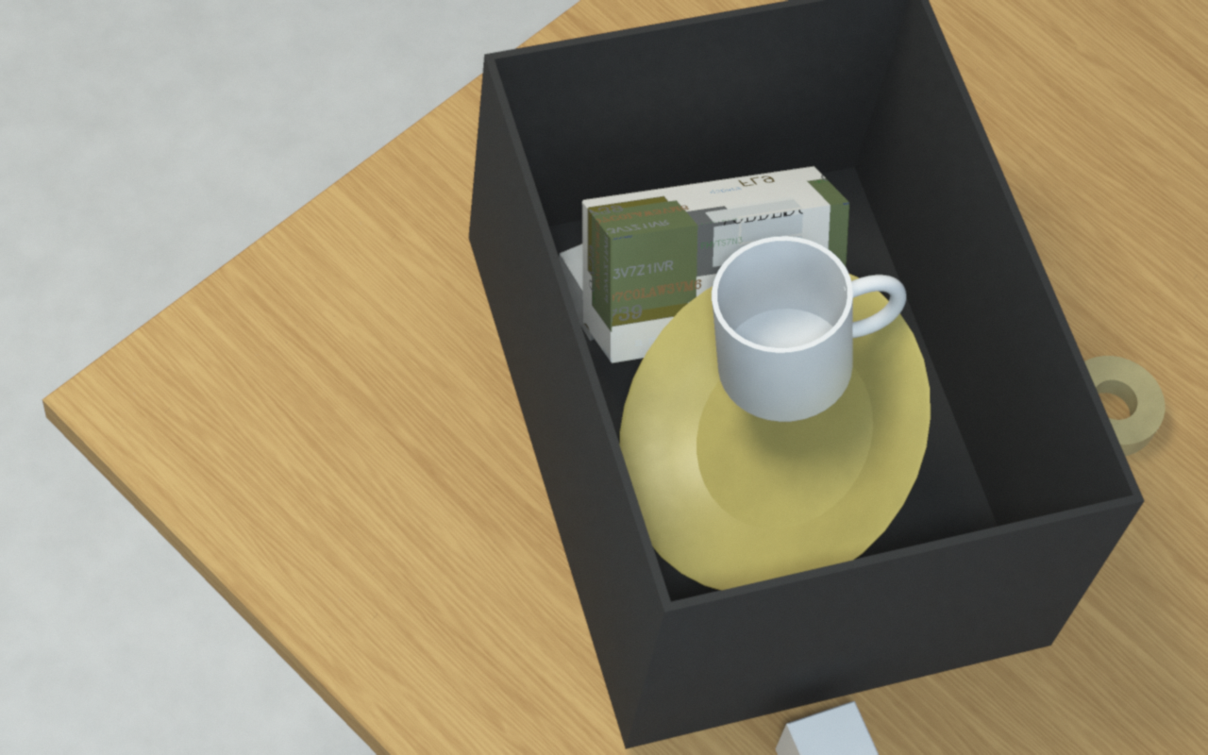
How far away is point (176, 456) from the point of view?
5.432 feet

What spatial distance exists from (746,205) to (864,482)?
0.212 m

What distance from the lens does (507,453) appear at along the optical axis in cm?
168.0

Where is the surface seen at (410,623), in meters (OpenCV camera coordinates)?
(-0.127, 0.162, 1.613)

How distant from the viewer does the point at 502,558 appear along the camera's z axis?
1.642m

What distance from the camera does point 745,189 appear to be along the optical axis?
1661mm

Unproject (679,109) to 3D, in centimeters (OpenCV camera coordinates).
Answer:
(5.1, -18.4, 168.3)

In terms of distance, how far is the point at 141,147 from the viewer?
9.125 feet

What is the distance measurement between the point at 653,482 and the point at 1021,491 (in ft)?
0.803

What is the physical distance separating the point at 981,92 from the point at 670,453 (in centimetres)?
43.3

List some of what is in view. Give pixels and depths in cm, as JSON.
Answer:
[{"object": "box", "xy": [689, 245], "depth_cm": 161.9}]

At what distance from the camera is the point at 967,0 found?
6.272ft

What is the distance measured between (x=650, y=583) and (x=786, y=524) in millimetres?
190

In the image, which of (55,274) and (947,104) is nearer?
(947,104)

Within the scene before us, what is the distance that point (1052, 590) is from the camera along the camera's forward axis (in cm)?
155.1

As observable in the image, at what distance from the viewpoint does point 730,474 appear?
1609 millimetres

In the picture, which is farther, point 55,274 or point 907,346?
point 55,274

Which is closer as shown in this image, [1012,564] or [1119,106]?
[1012,564]
